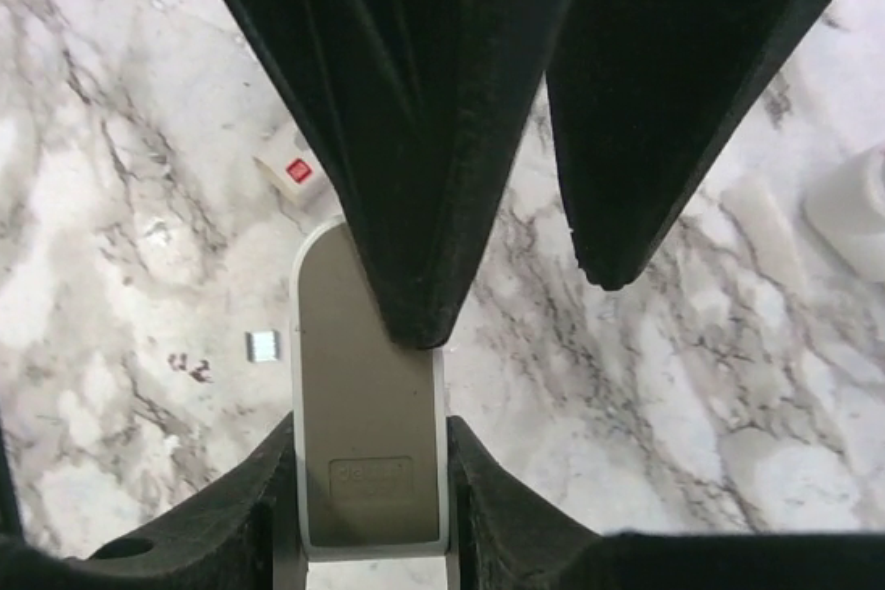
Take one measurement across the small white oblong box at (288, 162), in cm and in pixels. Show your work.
Actual size ≈ 3.1 cm
Edges: (271, 136), (312, 198)
Size in pixels = √((312 − 271)² + (198 − 136)²) = 74 px
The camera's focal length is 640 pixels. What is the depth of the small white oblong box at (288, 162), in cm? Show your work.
Depth = focal length × actual size ÷ size in pixels = 640 × 3.1 ÷ 74 = 26.8 cm
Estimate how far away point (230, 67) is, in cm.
29.6
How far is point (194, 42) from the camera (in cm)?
29.7
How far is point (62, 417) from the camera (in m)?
0.281
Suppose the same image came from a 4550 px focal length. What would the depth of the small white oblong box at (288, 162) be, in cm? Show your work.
Depth = focal length × actual size ÷ size in pixels = 4550 × 3.1 ÷ 74 = 190.6 cm
